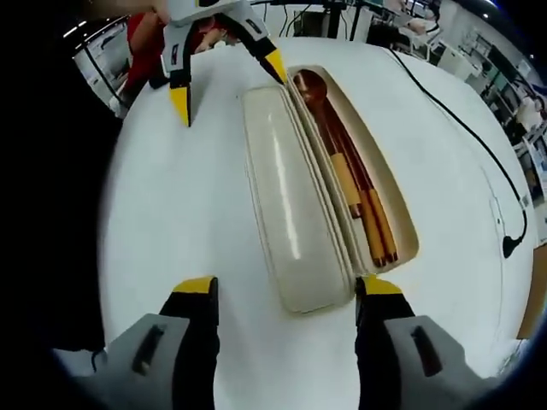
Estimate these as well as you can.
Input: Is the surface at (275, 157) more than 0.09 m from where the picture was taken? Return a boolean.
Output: True
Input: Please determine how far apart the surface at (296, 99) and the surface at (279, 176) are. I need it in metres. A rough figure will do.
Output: 0.09
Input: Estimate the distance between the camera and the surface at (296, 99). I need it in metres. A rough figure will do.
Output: 0.17
